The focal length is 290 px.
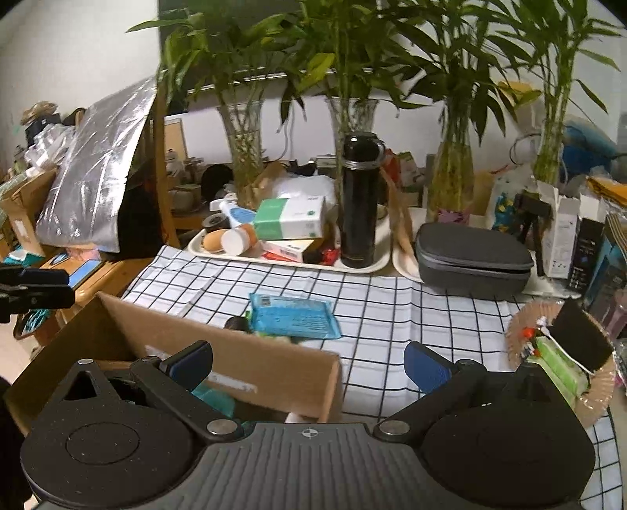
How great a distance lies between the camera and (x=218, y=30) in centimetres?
44.6

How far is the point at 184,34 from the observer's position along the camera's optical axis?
0.426 meters

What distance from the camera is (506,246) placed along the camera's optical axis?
1.396 ft

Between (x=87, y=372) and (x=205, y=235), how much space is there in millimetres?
578

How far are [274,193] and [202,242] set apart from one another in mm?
199

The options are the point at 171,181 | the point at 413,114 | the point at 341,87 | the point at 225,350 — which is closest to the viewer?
the point at 225,350

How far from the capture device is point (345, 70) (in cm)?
43.7

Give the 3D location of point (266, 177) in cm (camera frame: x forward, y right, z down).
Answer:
(68.1, -10.7, -23.0)

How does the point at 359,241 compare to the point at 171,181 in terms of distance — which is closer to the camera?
the point at 359,241

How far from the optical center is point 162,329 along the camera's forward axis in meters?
0.231

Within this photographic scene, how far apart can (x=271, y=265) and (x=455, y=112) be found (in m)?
0.487

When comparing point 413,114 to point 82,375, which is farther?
point 413,114

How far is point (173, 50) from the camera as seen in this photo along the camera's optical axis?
427mm

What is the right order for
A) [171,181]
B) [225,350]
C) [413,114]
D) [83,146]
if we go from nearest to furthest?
1. [225,350]
2. [83,146]
3. [413,114]
4. [171,181]

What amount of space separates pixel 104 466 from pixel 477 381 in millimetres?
95

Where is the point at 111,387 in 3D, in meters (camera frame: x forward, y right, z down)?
(0.063, -0.055, 0.032)

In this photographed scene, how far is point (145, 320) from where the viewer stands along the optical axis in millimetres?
236

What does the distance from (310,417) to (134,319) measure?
18.6cm

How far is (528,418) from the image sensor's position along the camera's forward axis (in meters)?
0.050

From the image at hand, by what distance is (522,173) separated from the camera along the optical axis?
0.512 metres

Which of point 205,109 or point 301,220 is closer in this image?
point 301,220

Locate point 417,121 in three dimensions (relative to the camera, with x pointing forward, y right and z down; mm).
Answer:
(945, 402, -567)

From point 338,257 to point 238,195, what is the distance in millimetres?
318
